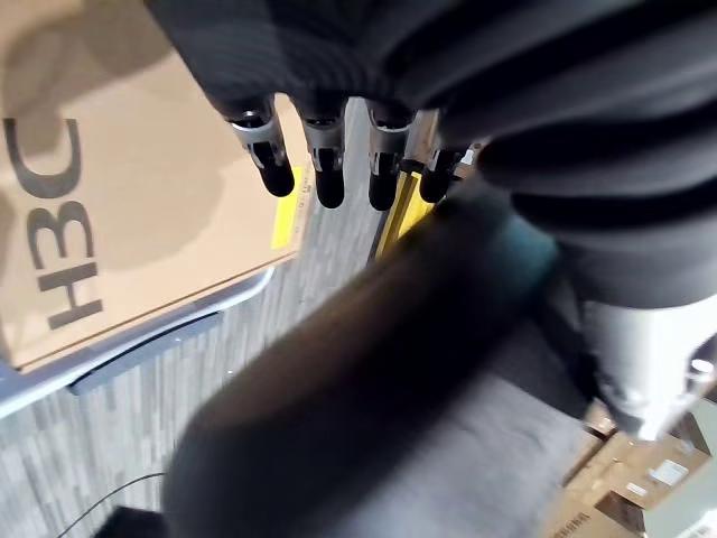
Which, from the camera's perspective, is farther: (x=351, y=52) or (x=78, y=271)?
(x=78, y=271)

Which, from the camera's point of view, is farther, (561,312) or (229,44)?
(561,312)

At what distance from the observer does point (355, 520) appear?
8.4 cm

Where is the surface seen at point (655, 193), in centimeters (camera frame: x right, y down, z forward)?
(5.1, -1.7, 6.2)

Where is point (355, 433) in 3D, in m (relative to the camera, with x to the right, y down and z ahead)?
(-0.003, 0.040, 0.097)

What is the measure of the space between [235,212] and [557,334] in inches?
13.32

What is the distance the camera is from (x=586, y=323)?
11.3 cm

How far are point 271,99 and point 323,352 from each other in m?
0.08

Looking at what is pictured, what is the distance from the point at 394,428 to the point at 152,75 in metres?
0.28

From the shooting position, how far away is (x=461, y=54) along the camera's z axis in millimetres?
51

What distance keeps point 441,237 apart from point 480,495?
3.84 inches

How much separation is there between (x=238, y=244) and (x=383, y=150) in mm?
300

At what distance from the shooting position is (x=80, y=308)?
0.27 metres

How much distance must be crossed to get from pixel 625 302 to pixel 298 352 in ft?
0.32

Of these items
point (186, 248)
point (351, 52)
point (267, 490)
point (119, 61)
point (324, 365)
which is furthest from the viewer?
point (186, 248)

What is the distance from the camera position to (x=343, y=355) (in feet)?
0.38

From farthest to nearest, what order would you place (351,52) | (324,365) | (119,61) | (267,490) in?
(119,61) → (324,365) → (267,490) → (351,52)

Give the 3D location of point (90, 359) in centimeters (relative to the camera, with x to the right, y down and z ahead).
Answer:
(-29.2, 7.4, 36.8)

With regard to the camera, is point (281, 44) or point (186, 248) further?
point (186, 248)

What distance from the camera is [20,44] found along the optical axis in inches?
6.89

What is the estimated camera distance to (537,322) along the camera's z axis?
12.5cm

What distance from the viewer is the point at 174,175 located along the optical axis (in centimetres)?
29.0

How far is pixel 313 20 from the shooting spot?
0.06 m
